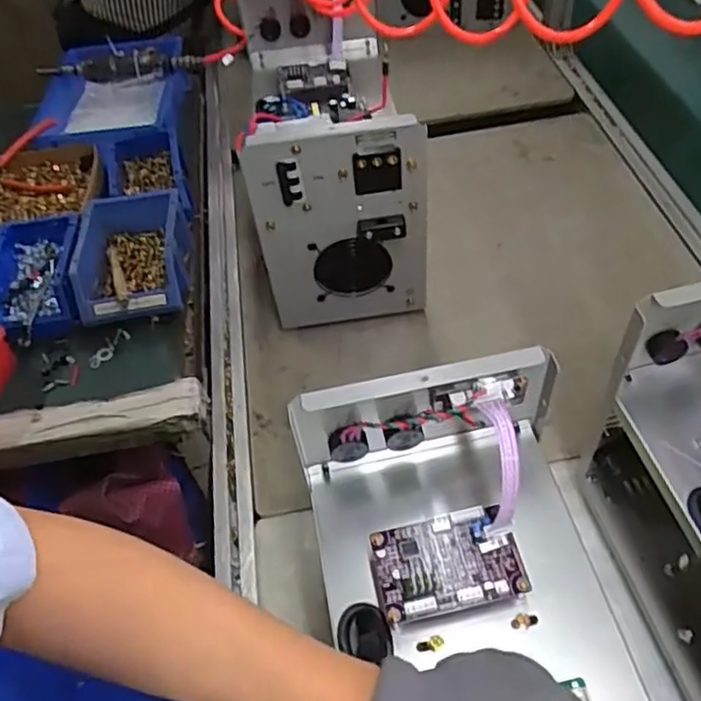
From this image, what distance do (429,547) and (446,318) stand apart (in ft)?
1.31

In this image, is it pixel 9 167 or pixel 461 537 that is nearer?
pixel 461 537

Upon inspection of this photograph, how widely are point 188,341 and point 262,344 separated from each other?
0.292 feet

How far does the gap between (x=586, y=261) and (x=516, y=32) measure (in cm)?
56.4

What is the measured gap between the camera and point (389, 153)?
24.17 inches

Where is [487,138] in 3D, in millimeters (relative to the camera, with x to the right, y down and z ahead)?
(225, -346, 1034)

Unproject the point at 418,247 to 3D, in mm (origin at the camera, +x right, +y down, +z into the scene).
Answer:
(76, -115, 710)

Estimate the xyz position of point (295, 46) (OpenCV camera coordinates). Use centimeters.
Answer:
(-7.5, -42.2, 88.3)

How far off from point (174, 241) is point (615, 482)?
1.942 feet

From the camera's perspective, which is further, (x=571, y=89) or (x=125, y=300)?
(x=571, y=89)

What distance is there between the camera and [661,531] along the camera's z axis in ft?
1.94

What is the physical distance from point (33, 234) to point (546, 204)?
0.70 meters

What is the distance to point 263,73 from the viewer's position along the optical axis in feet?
2.98

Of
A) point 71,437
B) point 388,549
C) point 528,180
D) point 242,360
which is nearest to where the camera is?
point 388,549

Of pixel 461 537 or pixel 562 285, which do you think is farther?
pixel 562 285

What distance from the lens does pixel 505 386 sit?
42.5 cm

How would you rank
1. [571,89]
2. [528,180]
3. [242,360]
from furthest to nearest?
[571,89]
[528,180]
[242,360]

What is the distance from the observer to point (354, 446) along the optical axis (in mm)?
451

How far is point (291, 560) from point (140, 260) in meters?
0.45

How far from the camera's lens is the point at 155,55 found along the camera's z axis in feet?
3.35

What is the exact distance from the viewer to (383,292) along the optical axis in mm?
764

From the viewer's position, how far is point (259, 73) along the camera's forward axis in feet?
2.98

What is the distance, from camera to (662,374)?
53.3 centimetres
